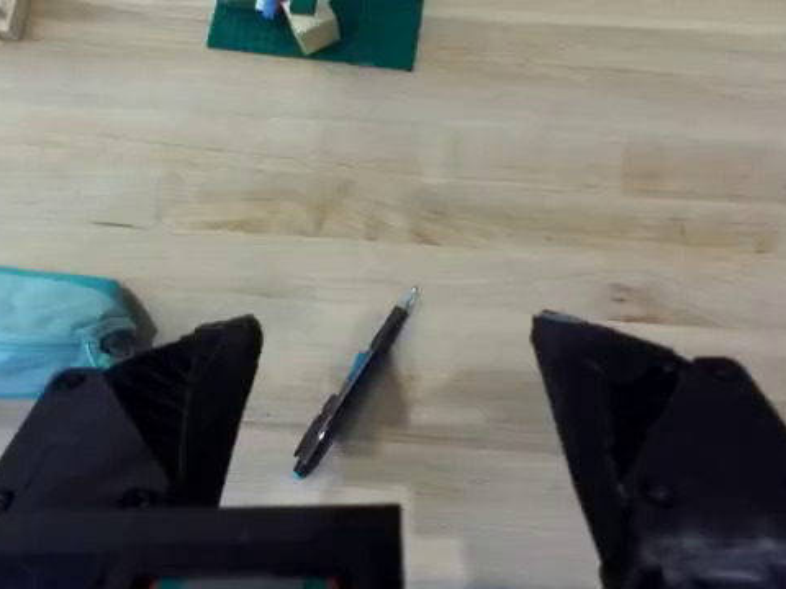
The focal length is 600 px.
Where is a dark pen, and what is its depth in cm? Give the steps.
Pixel: (336, 414)
Endpoints: (295, 475), (418, 289)
Size in the image = sqrt((418 - 295)^2 + (475 - 289)^2) = 223 px
Physical size: about 14.6 cm
Distance from the camera = focal length * physical size / size in the image = 600 * 14.6 / 223 = 39.3 cm
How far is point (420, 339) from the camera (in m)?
0.406
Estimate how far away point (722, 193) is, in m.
0.421
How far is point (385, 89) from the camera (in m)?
0.448
